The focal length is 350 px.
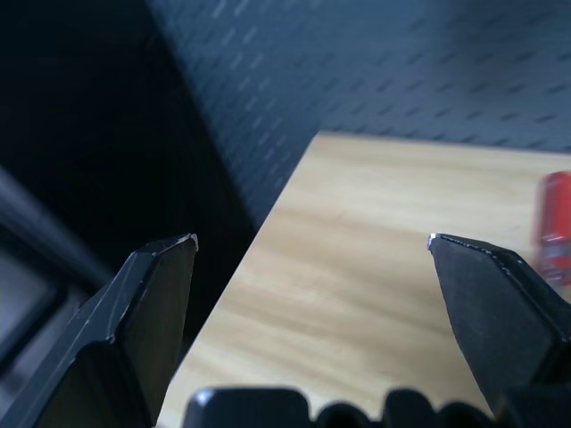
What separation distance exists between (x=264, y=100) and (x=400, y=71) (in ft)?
0.52

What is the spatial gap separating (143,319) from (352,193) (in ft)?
0.87

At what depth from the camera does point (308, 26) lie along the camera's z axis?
0.977ft

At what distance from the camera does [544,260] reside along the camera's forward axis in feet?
0.70

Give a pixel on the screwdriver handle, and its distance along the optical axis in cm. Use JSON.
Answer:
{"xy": [554, 227], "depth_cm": 22.0}

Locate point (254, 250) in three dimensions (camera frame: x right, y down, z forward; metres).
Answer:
(-0.026, 0.029, 0.305)

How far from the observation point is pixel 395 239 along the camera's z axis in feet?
0.89

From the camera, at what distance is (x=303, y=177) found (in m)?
0.34

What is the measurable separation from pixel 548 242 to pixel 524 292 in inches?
7.49

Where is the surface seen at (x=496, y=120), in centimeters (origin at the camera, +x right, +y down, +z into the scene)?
(16.9, -7.7, 27.7)

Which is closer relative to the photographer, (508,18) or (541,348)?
(541,348)

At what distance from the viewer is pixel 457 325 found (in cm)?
8.9

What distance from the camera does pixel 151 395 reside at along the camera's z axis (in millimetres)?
70

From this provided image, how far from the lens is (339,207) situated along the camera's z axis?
0.31 metres

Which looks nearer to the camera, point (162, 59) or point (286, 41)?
point (286, 41)

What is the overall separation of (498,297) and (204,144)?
0.48m

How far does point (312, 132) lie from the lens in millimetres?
385

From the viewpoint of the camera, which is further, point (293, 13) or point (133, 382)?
point (293, 13)
